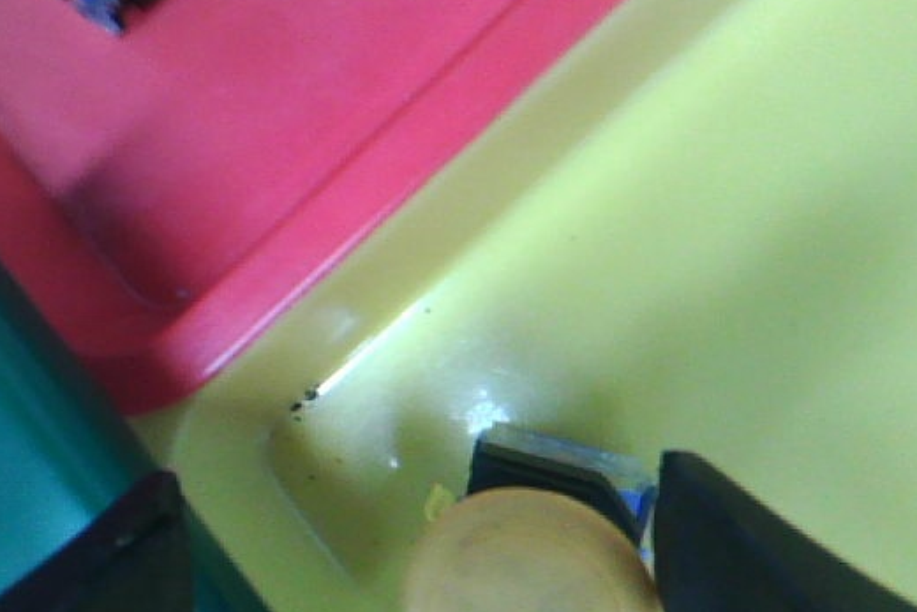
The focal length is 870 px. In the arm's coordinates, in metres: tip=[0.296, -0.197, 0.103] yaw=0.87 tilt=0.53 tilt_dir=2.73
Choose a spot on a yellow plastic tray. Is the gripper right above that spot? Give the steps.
Yellow plastic tray: at (787, 224)
Spot straight below the gripper: (433, 529)
Offset right in the image ≈ 0.066 m
Offset up in the image ≈ 0.056 m
Image right, in the arm's axes = (cos(yaw), sin(yaw)) = (cos(0.87), sin(0.87)) = (0.645, 0.764)
Image up, in the arm's axes = (-sin(yaw), cos(yaw)) = (-0.764, 0.645)
Move = offset right × image right + offset up × image up = 0.066 × (0.645, 0.764) + 0.056 × (-0.764, 0.645) = (0.000, 0.087) m
Target = tip + move = (0.296, -0.197) + (0.000, 0.087) = (0.296, -0.110) m
Distance to move = √(0.000² + 0.087²) = 0.087 m
Lined up (within 0.02 m)? 0.087 ≥ 0.02, so no
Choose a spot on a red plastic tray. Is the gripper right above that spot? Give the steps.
Red plastic tray: at (364, 83)
Spot straight below the gripper: (433, 529)
Offset right in the image ≈ -0.027 m
Offset up in the image ≈ 0.095 m
Image right, in the arm's axes = (cos(yaw), sin(yaw)) = (cos(0.87), sin(0.87)) = (0.645, 0.764)
Image up, in the arm's axes = (-sin(yaw), cos(yaw)) = (-0.764, 0.645)
Move = offset right × image right + offset up × image up = -0.027 × (0.645, 0.764) + 0.095 × (-0.764, 0.645) = (-0.090, 0.041) m
Target = tip + move = (0.296, -0.197) + (-0.090, 0.041) = (0.206, -0.156) m
Distance to move = √((-0.090)² + 0.041²) = 0.099 m
Lined up (within 0.02 m)? 0.099 ≥ 0.02, so no
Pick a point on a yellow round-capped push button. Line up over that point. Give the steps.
Yellow round-capped push button: at (533, 609)
Spot straight below the gripper: (433, 529)
Offset right in the image ≈ 0.013 m
Offset up in the image ≈ -0.009 m
Image right, in the arm's axes = (cos(yaw), sin(yaw)) = (cos(0.87), sin(0.87)) = (0.645, 0.764)
Image up, in the arm's axes = (-sin(yaw), cos(yaw)) = (-0.764, 0.645)
Move = offset right × image right + offset up × image up = 0.013 × (0.645, 0.764) + (-0.009) × (-0.764, 0.645) = (0.015, 0.004) m
Target = tip + move = (0.296, -0.197) + (0.015, 0.004) = (0.311, -0.193) m
Distance to move = √(0.015² + 0.004²) = 0.016 m
Already lined up (within 0.02 m)? 0.016 < 0.02, so yes
